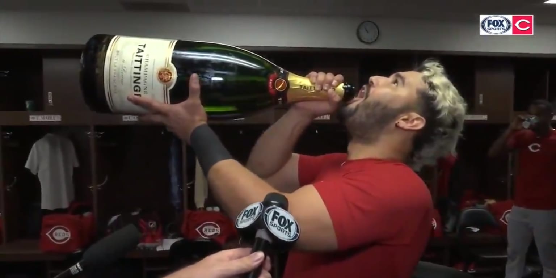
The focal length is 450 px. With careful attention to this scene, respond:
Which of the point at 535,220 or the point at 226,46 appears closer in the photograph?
the point at 226,46

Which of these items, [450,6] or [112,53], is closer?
[112,53]

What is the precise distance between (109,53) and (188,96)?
0.18 meters

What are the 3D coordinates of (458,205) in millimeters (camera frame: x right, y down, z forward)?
(1416, 521, 3566)

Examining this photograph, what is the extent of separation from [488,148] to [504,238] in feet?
2.62

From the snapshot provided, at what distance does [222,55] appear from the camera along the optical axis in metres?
1.11

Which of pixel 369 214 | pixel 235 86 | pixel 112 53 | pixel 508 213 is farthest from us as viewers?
pixel 508 213

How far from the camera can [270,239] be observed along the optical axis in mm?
456

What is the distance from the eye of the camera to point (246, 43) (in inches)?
143

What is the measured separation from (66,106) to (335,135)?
1.95 metres

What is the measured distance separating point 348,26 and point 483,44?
3.87 feet

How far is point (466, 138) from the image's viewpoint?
3.75 metres

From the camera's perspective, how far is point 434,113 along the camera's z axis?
99 centimetres

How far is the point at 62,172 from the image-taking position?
3111mm

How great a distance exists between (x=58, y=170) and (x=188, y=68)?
2.48m

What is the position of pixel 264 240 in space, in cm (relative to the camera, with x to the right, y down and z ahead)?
(-1, 10, 45)

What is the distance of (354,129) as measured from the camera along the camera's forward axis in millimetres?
964

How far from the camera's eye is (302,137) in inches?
139

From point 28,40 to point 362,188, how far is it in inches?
137

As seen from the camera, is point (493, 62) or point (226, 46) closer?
point (226, 46)

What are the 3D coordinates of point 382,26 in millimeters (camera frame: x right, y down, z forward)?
(855, -920, 3734)

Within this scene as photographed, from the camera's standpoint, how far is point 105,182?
3264 mm

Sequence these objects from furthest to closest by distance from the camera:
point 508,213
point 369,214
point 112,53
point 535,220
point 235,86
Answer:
point 508,213 > point 535,220 > point 235,86 > point 112,53 > point 369,214
